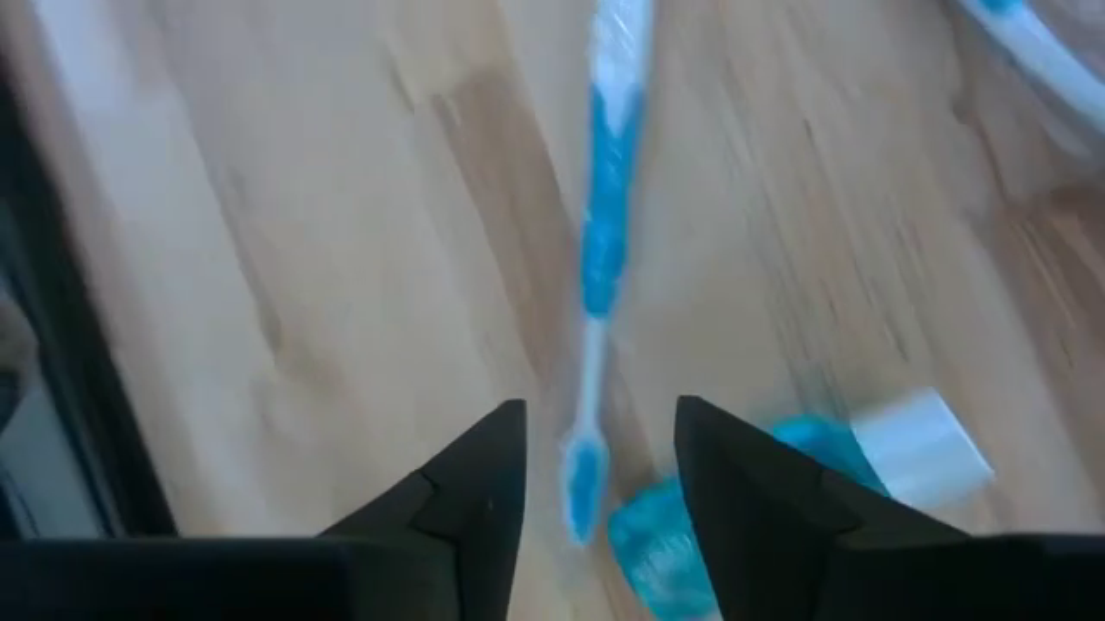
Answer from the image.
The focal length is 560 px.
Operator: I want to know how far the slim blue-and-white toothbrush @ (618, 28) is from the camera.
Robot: 5.8 inches.
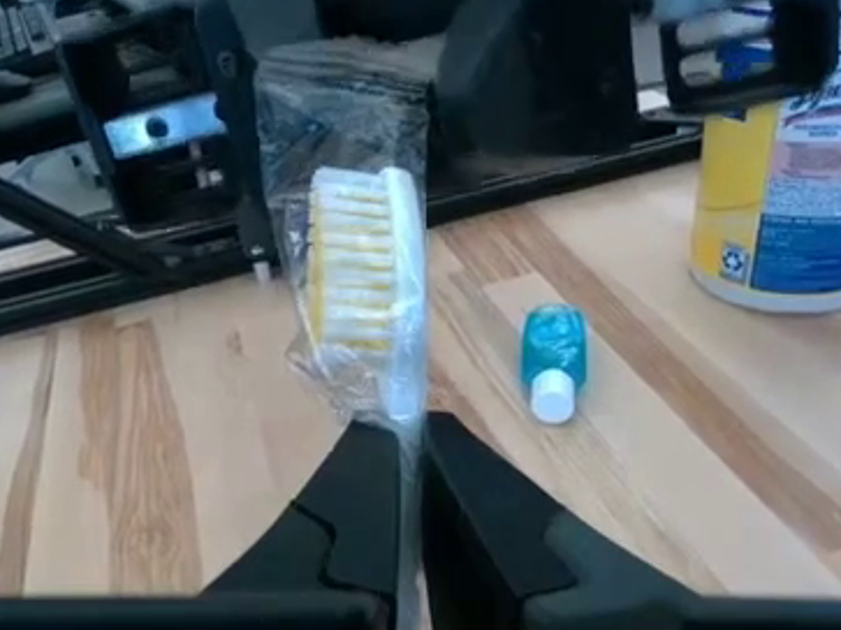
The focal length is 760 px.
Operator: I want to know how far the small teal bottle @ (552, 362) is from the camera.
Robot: 17.0 inches.
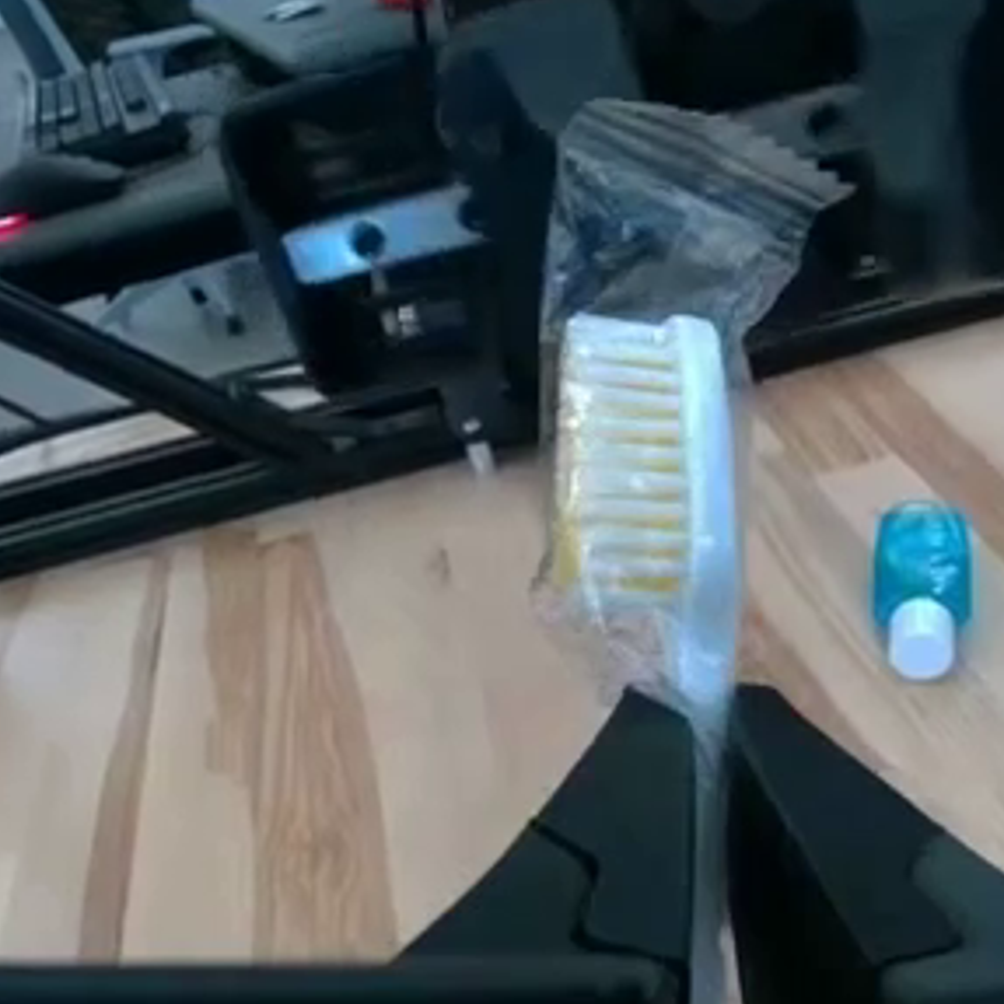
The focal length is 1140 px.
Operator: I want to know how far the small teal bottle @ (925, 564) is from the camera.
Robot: 17.2 inches.
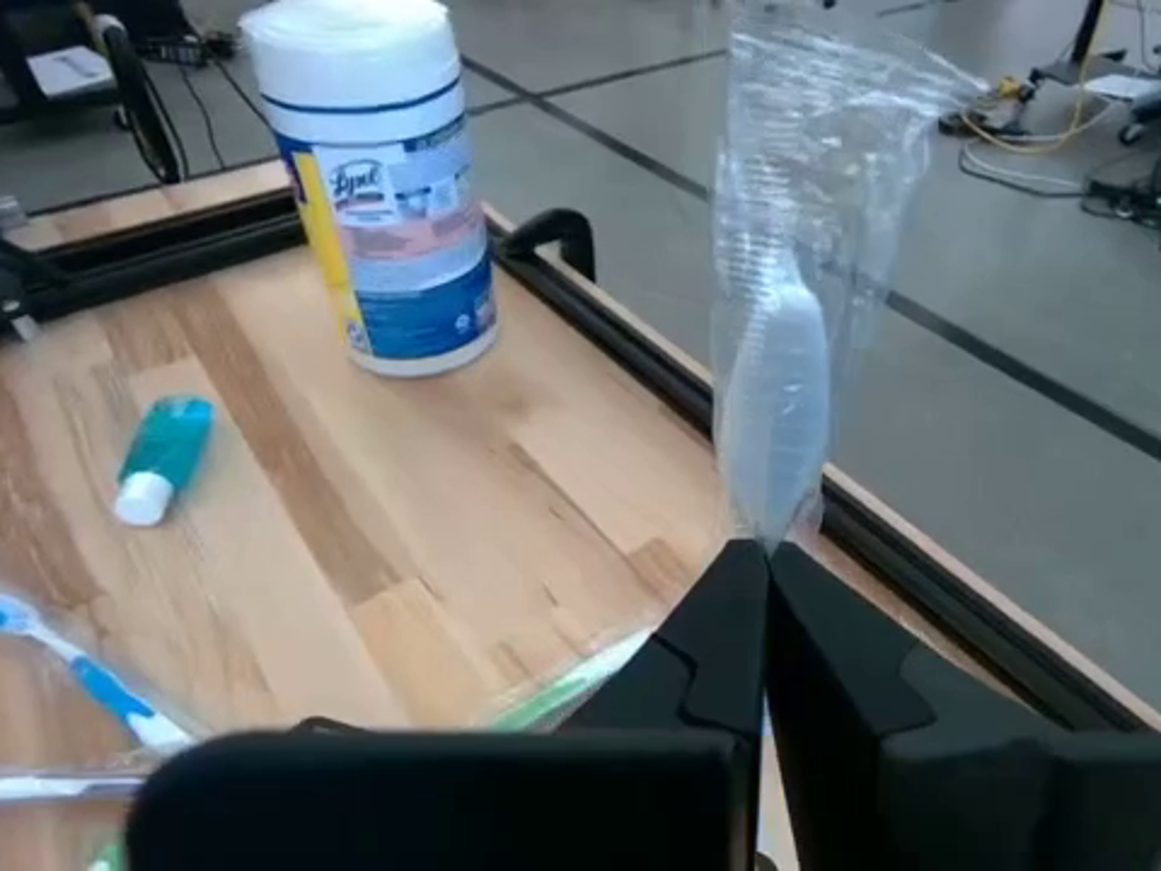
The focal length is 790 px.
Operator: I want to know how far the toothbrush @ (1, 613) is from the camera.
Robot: 14.5 inches.
